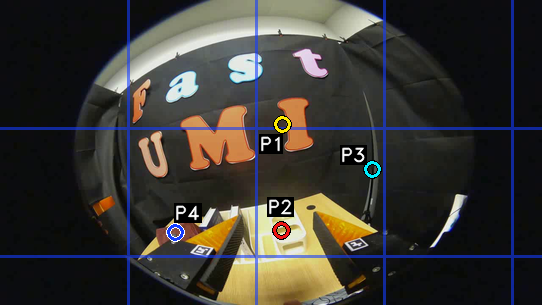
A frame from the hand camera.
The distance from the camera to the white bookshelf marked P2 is 40.7 centimeters.
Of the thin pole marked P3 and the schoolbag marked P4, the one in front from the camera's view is the schoolbag.
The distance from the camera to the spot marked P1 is 68.1 centimeters.
